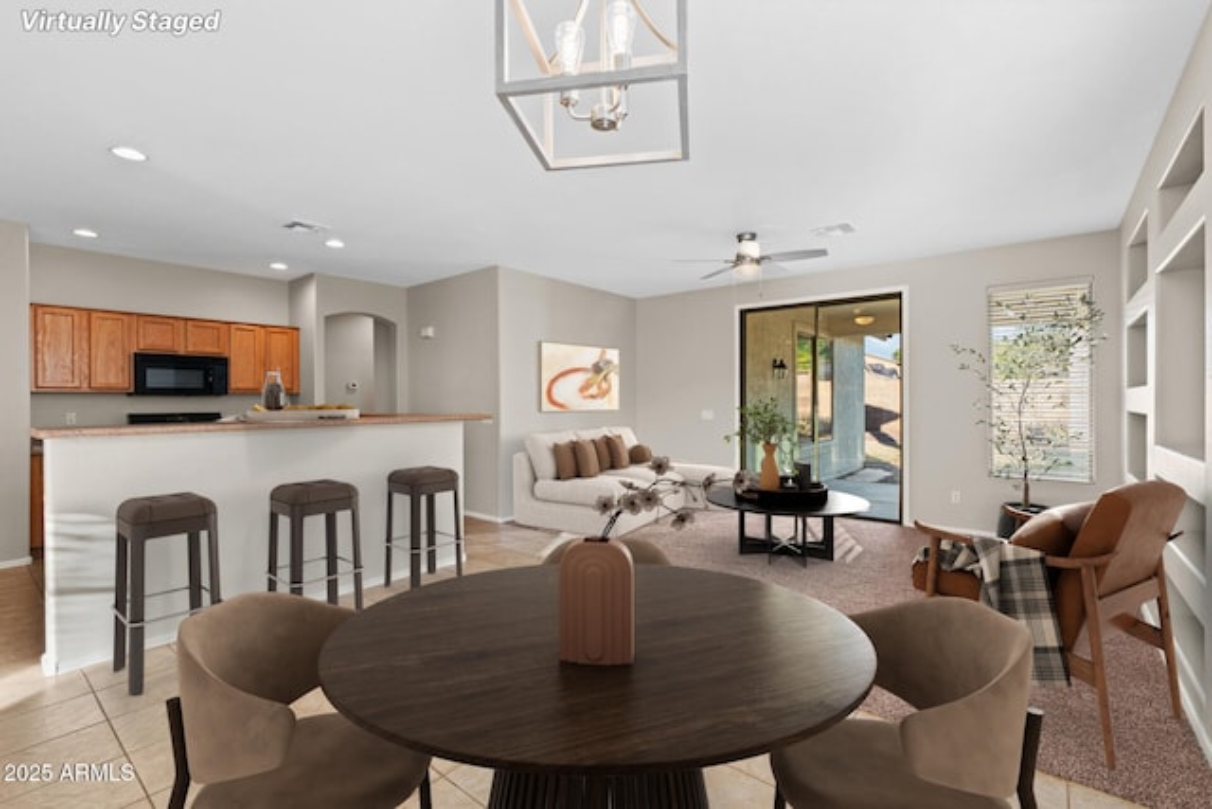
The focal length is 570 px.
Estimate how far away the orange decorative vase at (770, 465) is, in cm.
443.8
